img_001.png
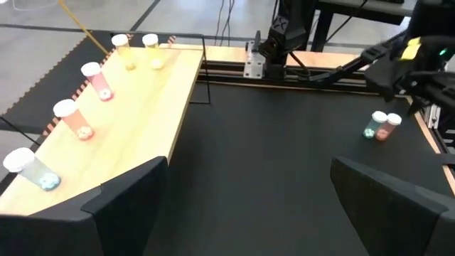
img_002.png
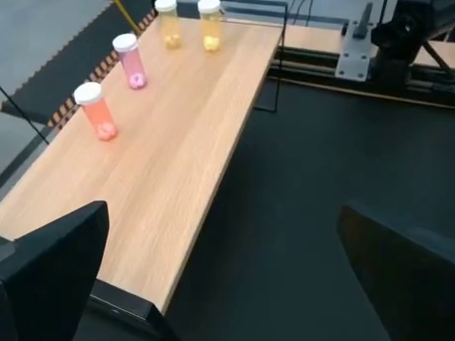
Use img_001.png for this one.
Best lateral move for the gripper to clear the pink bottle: right.
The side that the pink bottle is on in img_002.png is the left.
